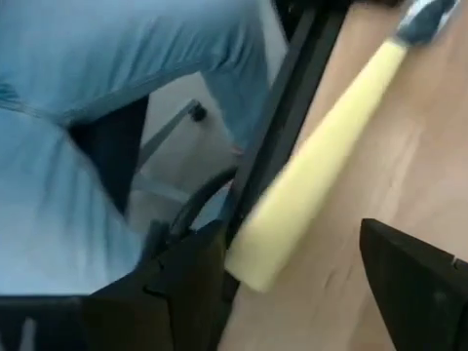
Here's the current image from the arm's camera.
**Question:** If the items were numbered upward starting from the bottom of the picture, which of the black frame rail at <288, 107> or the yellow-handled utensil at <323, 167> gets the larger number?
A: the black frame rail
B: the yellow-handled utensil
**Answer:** A

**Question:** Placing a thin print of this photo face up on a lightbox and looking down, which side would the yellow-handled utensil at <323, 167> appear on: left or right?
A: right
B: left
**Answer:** A

